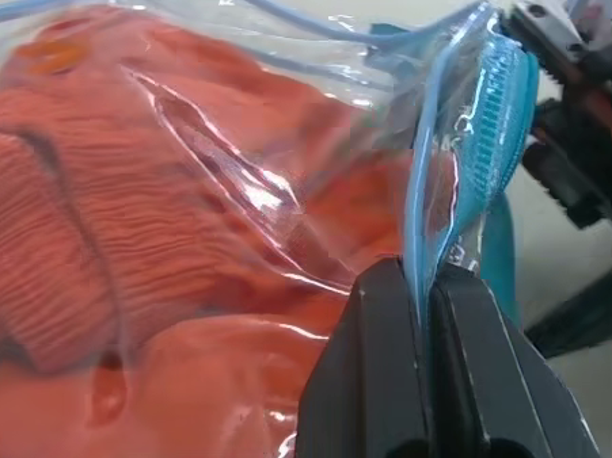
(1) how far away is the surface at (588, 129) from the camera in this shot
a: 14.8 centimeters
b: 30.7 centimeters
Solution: a
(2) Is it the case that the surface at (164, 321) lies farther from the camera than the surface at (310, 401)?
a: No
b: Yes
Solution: b
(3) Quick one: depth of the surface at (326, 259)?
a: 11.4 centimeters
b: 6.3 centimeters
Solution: a
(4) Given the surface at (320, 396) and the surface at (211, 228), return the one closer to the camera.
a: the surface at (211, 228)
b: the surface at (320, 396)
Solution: b
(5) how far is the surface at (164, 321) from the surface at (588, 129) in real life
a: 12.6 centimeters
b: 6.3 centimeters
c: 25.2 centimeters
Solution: a
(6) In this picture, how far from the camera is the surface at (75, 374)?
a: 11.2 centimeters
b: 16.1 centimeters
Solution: a
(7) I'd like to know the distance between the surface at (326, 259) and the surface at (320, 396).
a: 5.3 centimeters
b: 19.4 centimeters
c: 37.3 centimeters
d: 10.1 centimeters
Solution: a
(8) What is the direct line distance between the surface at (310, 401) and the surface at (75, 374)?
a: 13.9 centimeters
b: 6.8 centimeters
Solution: b
